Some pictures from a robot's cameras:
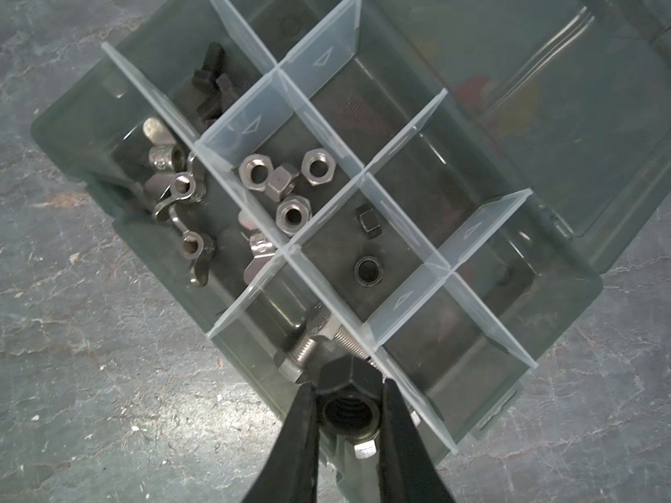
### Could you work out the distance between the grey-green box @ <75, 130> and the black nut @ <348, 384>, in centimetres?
21.9

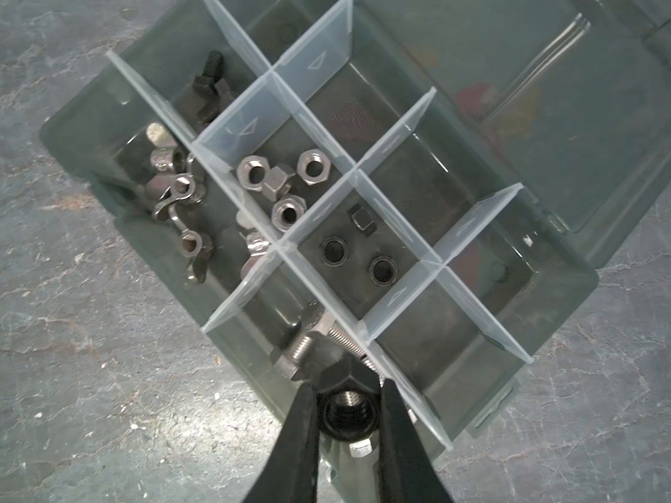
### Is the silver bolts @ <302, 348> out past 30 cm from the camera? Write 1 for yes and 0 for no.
0

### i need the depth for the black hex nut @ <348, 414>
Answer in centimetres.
7.8

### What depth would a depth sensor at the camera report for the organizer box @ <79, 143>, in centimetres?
19.3

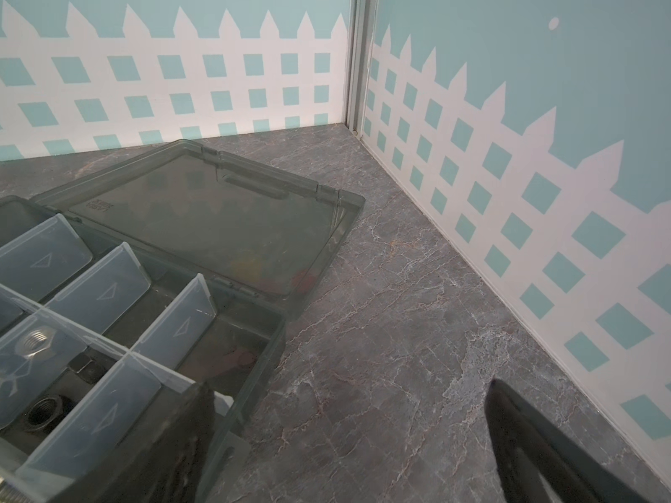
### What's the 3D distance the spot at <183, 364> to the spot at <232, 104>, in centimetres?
41.8

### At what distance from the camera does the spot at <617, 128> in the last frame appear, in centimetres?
20.4

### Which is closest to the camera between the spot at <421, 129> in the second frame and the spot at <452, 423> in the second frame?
spot at <452, 423> in the second frame

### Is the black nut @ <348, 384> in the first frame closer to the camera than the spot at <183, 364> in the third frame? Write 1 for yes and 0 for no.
1

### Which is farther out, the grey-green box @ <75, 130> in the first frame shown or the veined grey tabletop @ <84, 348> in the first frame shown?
veined grey tabletop

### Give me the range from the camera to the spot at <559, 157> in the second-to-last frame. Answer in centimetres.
21.0

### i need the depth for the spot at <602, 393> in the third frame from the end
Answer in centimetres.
21.4

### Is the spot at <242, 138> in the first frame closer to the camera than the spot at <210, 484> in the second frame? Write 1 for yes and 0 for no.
1

